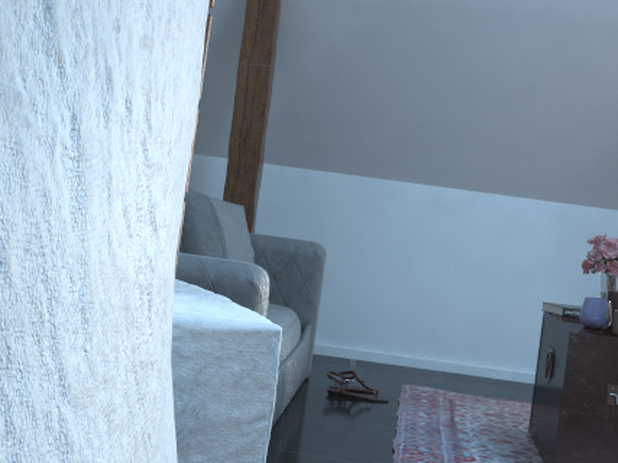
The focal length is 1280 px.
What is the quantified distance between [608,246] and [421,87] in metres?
1.76

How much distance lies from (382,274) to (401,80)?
107cm

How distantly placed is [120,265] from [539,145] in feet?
17.8

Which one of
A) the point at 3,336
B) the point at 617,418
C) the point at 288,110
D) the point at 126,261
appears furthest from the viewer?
the point at 288,110

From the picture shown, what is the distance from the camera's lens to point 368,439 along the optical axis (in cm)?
458

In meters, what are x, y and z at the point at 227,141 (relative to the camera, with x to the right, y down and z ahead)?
(-0.42, -0.47, 6.72)

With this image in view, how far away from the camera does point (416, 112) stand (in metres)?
6.41

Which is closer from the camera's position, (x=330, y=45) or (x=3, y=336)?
(x=3, y=336)

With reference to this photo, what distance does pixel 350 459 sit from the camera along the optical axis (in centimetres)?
420

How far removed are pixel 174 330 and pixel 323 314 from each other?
508cm

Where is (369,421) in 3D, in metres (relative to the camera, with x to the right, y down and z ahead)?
(0.23, 0.72, 4.94)

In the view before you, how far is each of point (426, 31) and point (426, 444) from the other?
2.30 meters

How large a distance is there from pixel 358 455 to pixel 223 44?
2.68 meters

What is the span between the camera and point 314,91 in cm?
642

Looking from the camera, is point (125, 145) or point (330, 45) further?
point (330, 45)

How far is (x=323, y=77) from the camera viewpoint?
6356 millimetres

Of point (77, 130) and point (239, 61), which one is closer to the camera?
point (77, 130)

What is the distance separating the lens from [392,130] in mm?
6509

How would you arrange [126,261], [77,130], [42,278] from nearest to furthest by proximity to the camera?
1. [42,278]
2. [77,130]
3. [126,261]

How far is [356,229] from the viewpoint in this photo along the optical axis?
6.75 m

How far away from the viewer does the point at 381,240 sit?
674cm

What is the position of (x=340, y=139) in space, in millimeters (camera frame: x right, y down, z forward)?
(165, -474, 6598)

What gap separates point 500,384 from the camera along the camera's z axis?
6497mm
